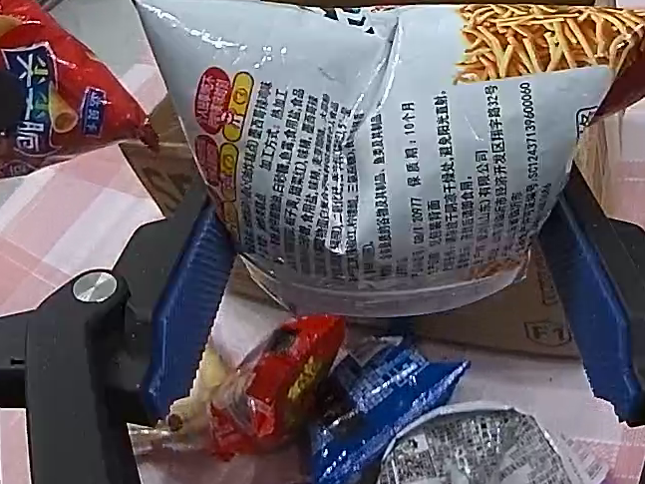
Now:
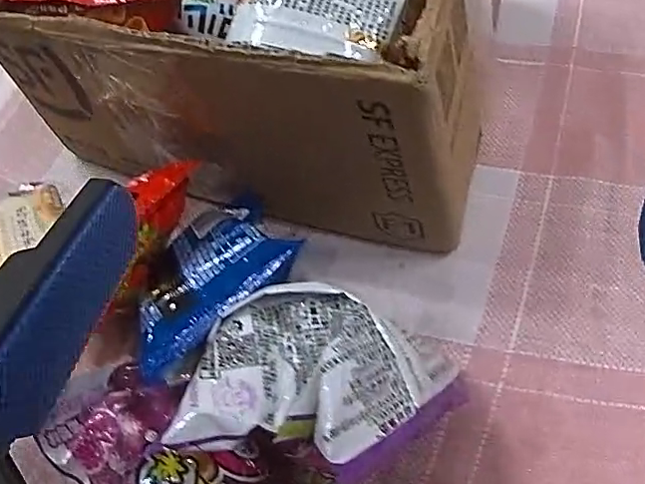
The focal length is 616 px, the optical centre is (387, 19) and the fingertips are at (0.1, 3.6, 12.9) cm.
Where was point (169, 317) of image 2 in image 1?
[341, 439]
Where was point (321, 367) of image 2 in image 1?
[501, 473]
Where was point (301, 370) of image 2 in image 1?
[473, 479]
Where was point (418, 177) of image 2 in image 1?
[564, 286]
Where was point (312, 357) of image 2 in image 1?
[485, 466]
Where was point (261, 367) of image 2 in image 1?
[439, 479]
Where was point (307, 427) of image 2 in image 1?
out of view
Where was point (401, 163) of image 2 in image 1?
[550, 274]
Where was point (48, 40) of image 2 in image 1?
[202, 168]
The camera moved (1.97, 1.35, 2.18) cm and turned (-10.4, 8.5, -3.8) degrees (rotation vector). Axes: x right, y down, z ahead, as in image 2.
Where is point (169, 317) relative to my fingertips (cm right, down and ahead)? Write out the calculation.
Same point in image 1: (341, 439)
Lens distortion: too large to triangulate
Depth by eye ≈ 18.3 cm
Right of the camera ≈ -7.4 cm
Down from the camera ≈ 10.2 cm
Offset = (right, down, depth) - fingertips = (-7.4, 10.2, 18.3) - (0.1, 3.6, 12.9) = (-7.5, 6.6, 5.4) cm
Between the fingers? no
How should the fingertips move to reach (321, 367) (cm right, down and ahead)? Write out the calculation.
Same point in image 1: (501, 473)
Lens distortion: too large to triangulate
Depth by eye ≈ 14.5 cm
Right of the camera ≈ -1.8 cm
Down from the camera ≈ 9.3 cm
Offset = (right, down, depth) - fingertips = (-1.8, 9.3, 14.5) - (0.1, 3.6, 12.9) = (-1.9, 5.7, 1.6) cm
Between the fingers? no
